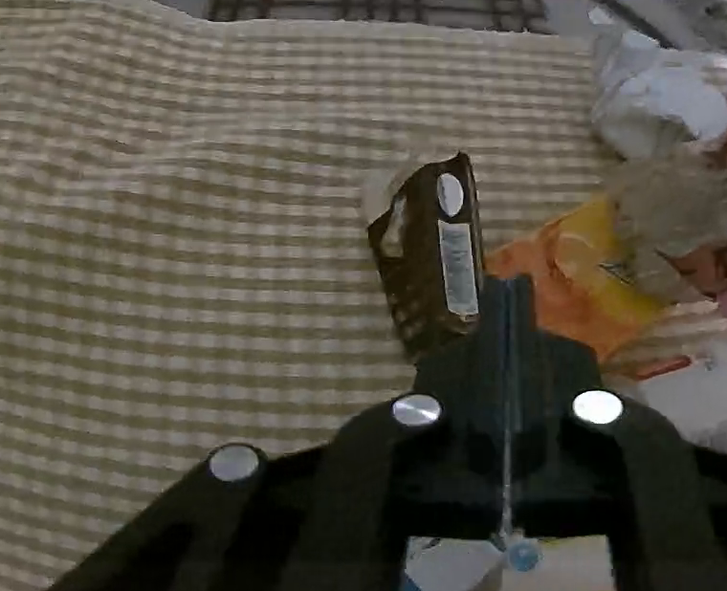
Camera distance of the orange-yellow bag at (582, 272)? About 212 millimeters
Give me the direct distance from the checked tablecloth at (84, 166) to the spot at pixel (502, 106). About 209 millimeters
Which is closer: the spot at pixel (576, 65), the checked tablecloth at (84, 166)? The checked tablecloth at (84, 166)
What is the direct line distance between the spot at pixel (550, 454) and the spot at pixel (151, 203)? About 210 millimeters
